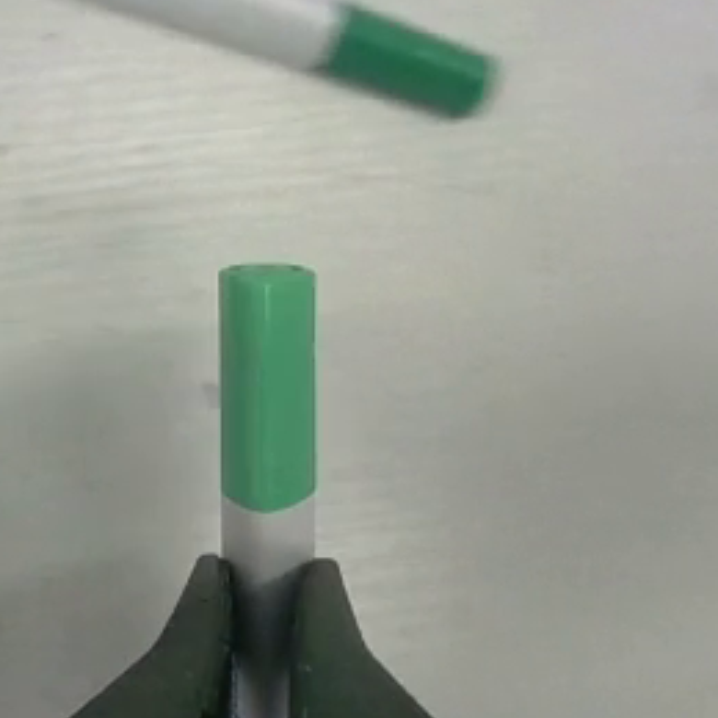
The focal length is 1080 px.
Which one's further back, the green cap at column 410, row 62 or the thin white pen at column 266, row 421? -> The green cap, I'd say.
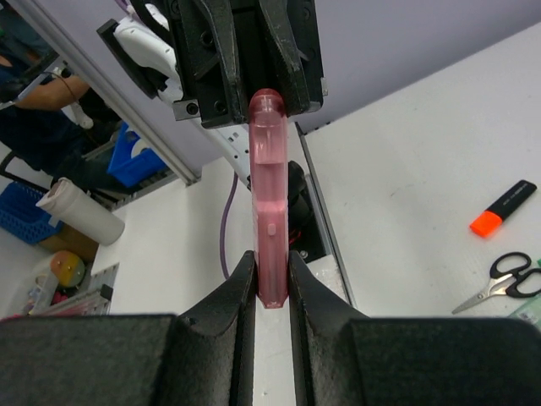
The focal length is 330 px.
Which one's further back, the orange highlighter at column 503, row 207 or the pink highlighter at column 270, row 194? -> The orange highlighter, I'd say.
